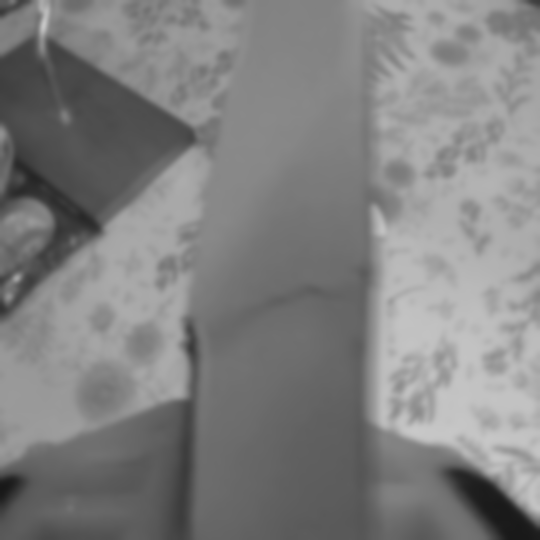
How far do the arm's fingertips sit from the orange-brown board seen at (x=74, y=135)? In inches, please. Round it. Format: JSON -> {"answer_in": 15}
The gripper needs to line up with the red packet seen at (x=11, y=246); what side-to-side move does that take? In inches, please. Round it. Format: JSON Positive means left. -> {"left_in": 7}
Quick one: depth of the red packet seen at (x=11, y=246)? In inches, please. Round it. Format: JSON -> {"answer_in": 14}
